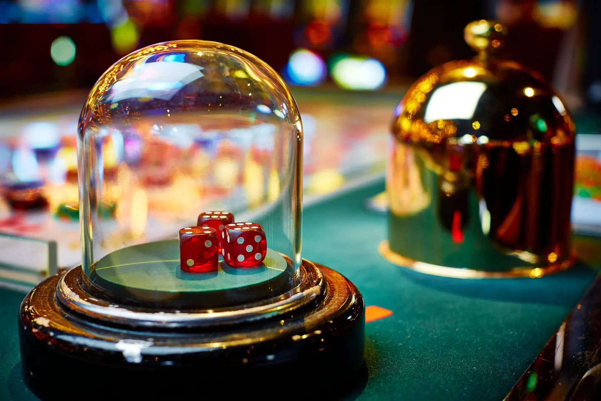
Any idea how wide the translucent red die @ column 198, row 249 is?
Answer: 0.016 m
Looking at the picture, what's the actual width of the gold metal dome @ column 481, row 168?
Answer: 0.144 m
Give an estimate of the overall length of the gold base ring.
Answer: 0.111 m
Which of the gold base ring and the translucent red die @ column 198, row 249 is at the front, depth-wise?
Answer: The translucent red die
